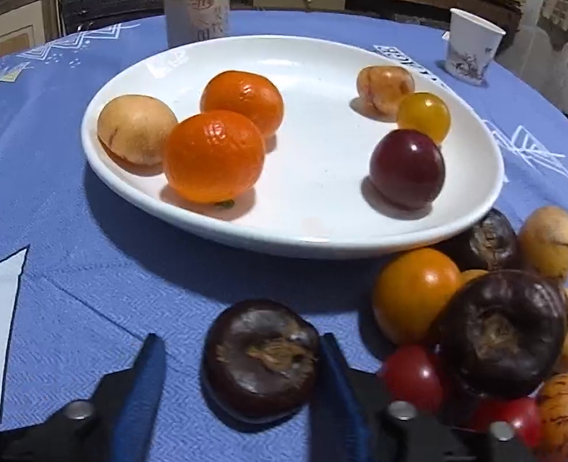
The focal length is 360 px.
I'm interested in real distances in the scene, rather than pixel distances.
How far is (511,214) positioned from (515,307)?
146mm

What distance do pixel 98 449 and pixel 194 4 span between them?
0.339m

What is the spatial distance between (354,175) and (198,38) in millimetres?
219

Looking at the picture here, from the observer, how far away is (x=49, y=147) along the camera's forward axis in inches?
8.23

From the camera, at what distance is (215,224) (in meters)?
0.119

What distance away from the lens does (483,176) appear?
17.4 centimetres

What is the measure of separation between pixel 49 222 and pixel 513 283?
0.686 feet

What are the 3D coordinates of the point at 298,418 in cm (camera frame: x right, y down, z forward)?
(0.7, 6.5, 11.1)

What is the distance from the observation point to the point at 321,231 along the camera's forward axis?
0.162 metres

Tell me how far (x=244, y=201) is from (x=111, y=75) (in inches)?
9.70

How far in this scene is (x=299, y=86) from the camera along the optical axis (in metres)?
0.279

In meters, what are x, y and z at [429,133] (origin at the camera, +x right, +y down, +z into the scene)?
(0.095, -0.063, 0.209)

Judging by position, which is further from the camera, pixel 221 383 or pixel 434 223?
pixel 434 223

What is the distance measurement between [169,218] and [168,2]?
27.1 cm

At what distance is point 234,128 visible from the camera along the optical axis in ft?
0.470

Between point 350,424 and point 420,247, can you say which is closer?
point 350,424

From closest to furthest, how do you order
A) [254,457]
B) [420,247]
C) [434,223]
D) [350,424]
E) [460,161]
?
[350,424], [254,457], [420,247], [434,223], [460,161]

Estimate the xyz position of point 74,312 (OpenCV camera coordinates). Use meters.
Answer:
(-0.089, 0.034, 0.128)

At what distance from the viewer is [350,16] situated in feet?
1.726

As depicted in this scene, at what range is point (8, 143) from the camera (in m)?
0.215

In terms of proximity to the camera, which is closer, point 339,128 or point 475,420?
point 475,420

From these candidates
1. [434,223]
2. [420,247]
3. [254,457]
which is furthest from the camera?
[434,223]

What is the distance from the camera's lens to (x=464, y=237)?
0.158 meters
